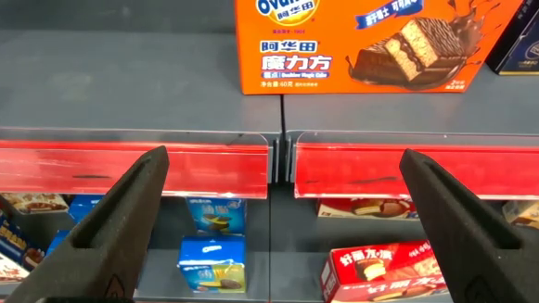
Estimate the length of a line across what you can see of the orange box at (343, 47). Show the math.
Physical size: about 17.4 cm
Edges: (237, 47), (492, 47)
Size in the image = 492 - 237 = 255 px
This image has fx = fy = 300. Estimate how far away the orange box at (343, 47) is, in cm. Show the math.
Distance from the camera = focal length * physical size / size in the image = 300 * 17.4 / 255 = 20.5 cm
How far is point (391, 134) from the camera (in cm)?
20.8
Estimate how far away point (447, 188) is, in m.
0.099
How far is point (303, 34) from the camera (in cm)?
19.8
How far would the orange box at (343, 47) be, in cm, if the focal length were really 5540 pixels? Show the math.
Distance from the camera = focal length * physical size / size in the image = 5540 * 17.4 / 255 = 378.0 cm
